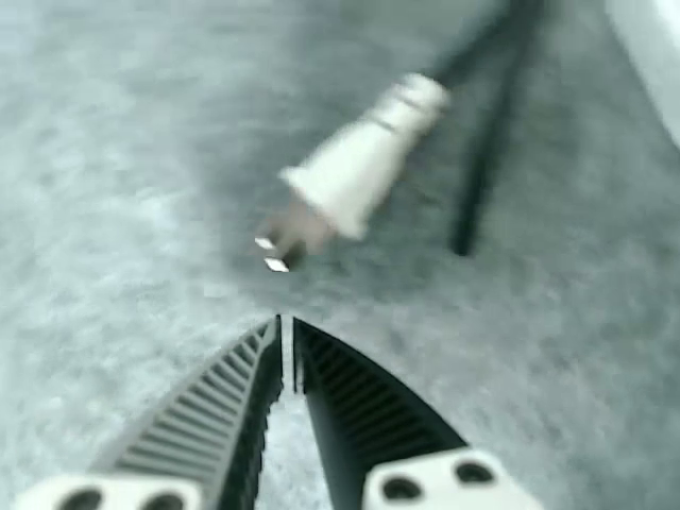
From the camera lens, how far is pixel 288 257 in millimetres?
107

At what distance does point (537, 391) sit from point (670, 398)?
0.116 ft

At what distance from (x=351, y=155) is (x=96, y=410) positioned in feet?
0.358

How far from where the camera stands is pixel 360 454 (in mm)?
83

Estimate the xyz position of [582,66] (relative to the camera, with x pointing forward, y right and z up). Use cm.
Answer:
(10.9, 5.5, 4.2)

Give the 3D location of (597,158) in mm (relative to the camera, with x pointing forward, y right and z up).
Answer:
(114, 61, 23)

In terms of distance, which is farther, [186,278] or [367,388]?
[186,278]

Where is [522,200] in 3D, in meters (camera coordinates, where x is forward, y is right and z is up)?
(0.118, 0.045, 0.013)

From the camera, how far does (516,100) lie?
112mm

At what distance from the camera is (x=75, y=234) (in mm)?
129

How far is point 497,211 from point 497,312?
27mm

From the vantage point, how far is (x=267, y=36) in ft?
0.368

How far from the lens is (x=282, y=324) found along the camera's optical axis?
132mm

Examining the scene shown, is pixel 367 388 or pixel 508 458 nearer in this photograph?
pixel 367 388

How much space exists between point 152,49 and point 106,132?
0.024 metres

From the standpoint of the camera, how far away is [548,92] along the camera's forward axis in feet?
0.364

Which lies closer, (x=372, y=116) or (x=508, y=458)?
(x=372, y=116)

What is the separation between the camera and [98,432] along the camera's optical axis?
0.146m

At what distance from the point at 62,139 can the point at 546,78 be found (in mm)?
119

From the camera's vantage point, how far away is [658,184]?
0.376ft

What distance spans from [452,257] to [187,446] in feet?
0.248
